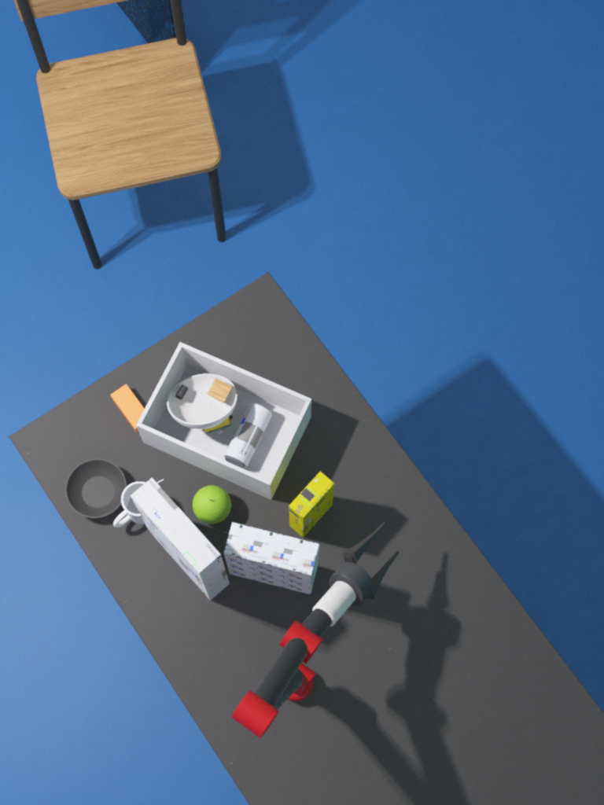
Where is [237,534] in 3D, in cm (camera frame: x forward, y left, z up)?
(230.5, 12.3, -25.1)

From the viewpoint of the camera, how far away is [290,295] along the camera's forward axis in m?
3.60

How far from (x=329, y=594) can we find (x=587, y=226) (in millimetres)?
1858

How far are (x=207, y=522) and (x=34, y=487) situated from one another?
1.08 m

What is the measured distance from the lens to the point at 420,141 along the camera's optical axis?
12.363ft

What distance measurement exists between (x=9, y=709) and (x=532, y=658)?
148.7 cm

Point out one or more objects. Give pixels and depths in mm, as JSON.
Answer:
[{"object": "block", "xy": [128, 405], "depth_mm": 2579}, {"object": "bowl", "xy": [95, 488], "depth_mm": 2544}]

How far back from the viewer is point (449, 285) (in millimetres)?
3609

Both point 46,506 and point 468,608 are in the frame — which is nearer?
point 468,608

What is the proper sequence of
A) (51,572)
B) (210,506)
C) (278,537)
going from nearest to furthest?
(278,537) < (210,506) < (51,572)

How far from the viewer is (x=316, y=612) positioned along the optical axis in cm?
223.0

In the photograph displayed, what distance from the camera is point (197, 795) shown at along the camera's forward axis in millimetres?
3140

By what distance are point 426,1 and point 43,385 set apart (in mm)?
1753

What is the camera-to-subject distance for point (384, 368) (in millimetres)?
3523

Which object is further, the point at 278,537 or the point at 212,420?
the point at 212,420

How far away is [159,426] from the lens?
8.497 feet

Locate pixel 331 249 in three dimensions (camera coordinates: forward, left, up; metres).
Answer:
(3.647, -0.089, 0.459)

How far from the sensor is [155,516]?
7.323ft
